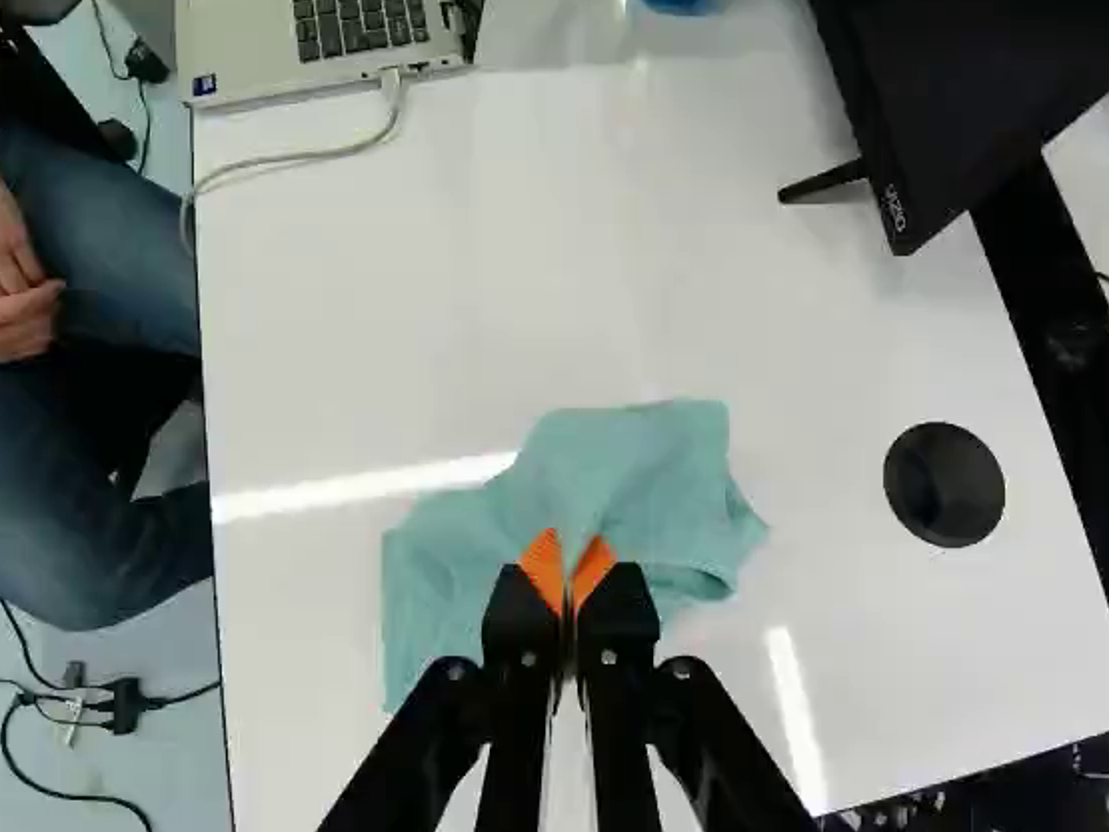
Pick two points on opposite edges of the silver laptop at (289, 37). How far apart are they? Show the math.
Physical size ≈ 22.6 cm
Opposite edges: (176, 37), (460, 37)
Size in the image = 460 - 176 = 284 px
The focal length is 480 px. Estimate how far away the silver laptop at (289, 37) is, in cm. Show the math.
Distance from the camera = focal length × physical size / size in the image = 480 × 22.6 / 284 = 38.2 cm
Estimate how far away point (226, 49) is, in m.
0.363
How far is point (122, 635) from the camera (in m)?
1.024
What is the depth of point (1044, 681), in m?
0.316
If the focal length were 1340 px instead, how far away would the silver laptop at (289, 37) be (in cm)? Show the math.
Distance from the camera = focal length × physical size / size in the image = 1340 × 22.6 / 284 = 106.6 cm
